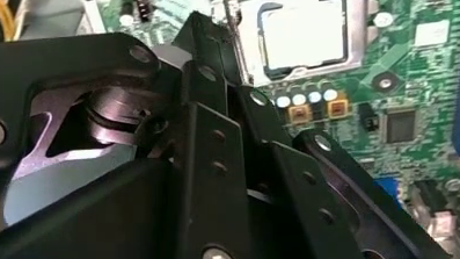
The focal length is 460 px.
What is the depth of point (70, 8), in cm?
21.8
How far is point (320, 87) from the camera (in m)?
0.221
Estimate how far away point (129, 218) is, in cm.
7.3
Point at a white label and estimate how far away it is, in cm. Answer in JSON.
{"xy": [431, 33], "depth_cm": 20.5}
